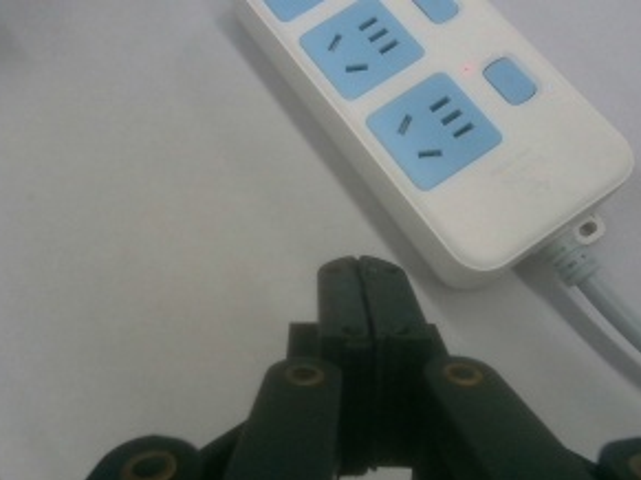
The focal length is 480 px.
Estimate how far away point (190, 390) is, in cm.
17.4
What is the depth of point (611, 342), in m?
0.17
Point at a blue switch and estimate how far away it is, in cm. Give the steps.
Position in the image: (507, 78)
Edges: (491, 63), (527, 99)
Span in pixels = sqrt((527 - 491)^2 + (99 - 63)^2) = 51 px
Actual span ≈ 1.8 cm
Depth = focal length * actual span / span in pixels = 480 * 1.8 / 51 = 16.9 cm
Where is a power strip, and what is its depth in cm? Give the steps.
Position in the image: (487, 157)
Edges: (349, 157), (514, 29)
Span in pixels = sqrt((514 - 349)^2 + (157 - 29)^2) = 209 px
Actual span ≈ 7.3 cm
Depth = focal length * actual span / span in pixels = 480 * 7.3 / 209 = 16.8 cm
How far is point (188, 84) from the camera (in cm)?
20.9
